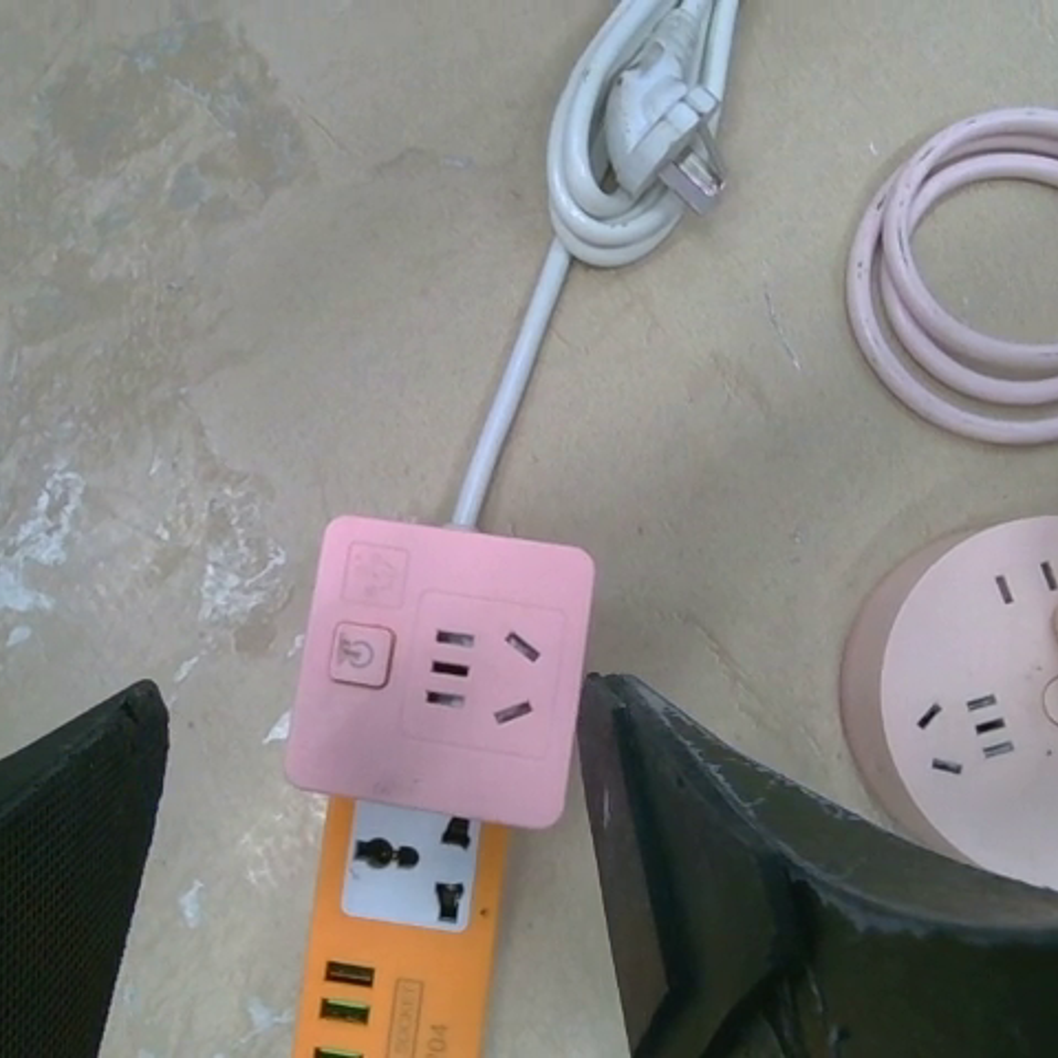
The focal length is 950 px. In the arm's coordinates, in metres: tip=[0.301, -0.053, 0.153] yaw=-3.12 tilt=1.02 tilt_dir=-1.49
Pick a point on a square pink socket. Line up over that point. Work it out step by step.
Square pink socket: pixel (452, 607)
Where the gripper would land: (419, 696)
Offset right in the image ≈ 0.006 m
Offset up in the image ≈ 0.019 m
Image right, in the arm's axes = (cos(yaw), sin(yaw)) = (cos(-3.12), sin(-3.12)) = (-1.000, -0.022)
Image up, in the arm's axes = (-sin(yaw), cos(yaw)) = (0.022, -1.000)
Move = offset right × image right + offset up × image up = 0.006 × (-1.000, -0.022) + 0.019 × (0.022, -1.000) = (-0.006, -0.019) m
Goal = tip + move = (0.301, -0.053) + (-0.006, -0.019) = (0.295, -0.072) m
Distance to move = √((-0.006)² + (-0.019)²) = 0.01992 m
Lined up before moving (within 0.02 m)? 0.01992 < 0.02, so yes
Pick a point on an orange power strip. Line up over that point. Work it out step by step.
Orange power strip: pixel (393, 986)
Where the gripper would land: (419, 696)
Offset right in the image ≈ -0.014 m
Offset up in the image ≈ -0.073 m
Image right, in the arm's axes = (cos(yaw), sin(yaw)) = (cos(-3.12), sin(-3.12)) = (-1.000, -0.022)
Image up, in the arm's axes = (-sin(yaw), cos(yaw)) = (0.022, -1.000)
Move = offset right × image right + offset up × image up = -0.014 × (-1.000, -0.022) + (-0.073) × (0.022, -1.000) = (0.012, 0.073) m
Goal = tip + move = (0.301, -0.053) + (0.012, 0.073) = (0.313, 0.020) m
Distance to move = √(0.012² + 0.073²) = 0.074 m
Lined up before moving (within 0.02 m)? 0.074 ≥ 0.02, so no
